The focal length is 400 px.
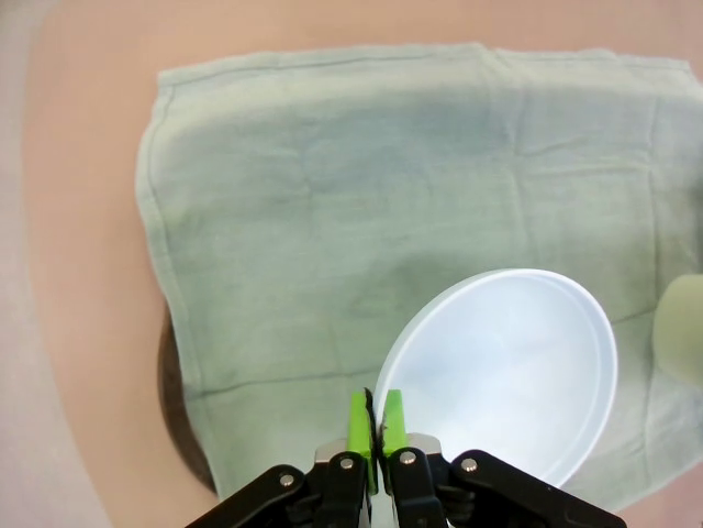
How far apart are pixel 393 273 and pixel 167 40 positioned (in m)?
0.183

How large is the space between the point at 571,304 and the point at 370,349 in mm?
104

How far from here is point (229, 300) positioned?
199 millimetres

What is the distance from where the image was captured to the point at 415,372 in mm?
153

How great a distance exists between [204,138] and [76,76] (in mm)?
97

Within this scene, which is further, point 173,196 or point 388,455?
point 173,196

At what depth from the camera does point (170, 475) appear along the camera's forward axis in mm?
202

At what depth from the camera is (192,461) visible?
0.673 feet

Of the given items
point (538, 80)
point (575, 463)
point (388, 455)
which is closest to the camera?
point (388, 455)

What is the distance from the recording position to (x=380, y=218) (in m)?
0.205

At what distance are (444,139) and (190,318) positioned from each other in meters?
0.164

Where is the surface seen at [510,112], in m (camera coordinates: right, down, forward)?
(0.095, -0.092, 0.205)

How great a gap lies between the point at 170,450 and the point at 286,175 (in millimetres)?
169

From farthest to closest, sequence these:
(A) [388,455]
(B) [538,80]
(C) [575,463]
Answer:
(B) [538,80], (C) [575,463], (A) [388,455]

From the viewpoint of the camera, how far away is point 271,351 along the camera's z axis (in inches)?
8.05

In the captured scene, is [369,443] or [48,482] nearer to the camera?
[369,443]

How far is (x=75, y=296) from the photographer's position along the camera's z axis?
18.5cm

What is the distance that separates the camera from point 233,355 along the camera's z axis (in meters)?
0.202

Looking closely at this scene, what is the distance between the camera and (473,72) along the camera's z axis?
0.207m

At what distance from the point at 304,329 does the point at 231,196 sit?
7.8 centimetres

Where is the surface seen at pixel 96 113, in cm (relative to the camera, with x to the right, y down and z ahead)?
(-13.8, -8.8, 17.8)

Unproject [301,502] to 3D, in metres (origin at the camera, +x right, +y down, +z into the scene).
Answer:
(-0.011, 0.059, 0.090)

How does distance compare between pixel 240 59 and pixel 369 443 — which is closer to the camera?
pixel 369 443
